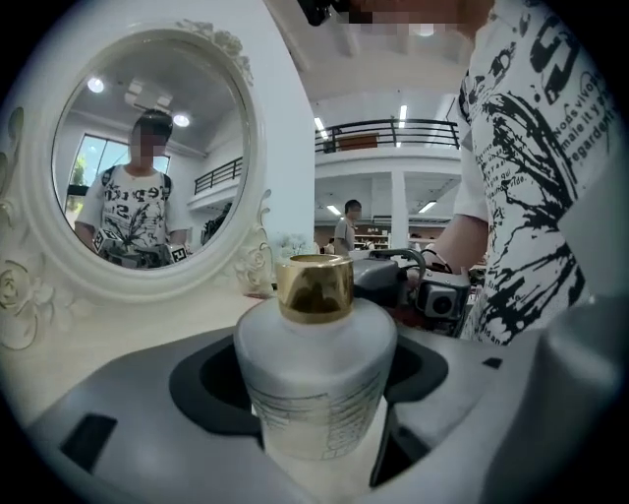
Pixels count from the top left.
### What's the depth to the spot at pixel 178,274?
0.21 m

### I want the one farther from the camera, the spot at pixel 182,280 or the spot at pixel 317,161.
The spot at pixel 317,161

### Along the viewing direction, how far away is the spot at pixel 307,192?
0.91 m

